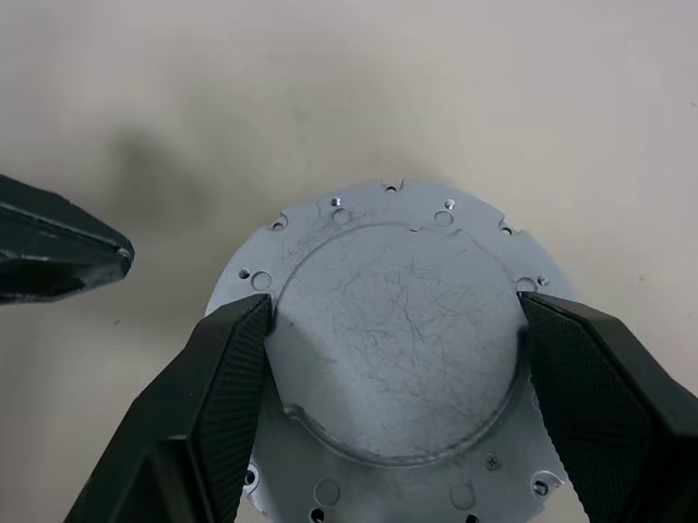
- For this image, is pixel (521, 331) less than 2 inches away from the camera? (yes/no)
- No.
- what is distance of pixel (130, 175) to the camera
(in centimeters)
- 15.7 centimeters.
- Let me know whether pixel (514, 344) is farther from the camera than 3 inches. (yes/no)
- Yes.
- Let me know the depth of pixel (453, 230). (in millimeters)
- 104 millimeters.
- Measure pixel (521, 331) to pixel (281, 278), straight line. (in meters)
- 0.054 meters.
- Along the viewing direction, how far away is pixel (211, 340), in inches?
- 2.8 inches.
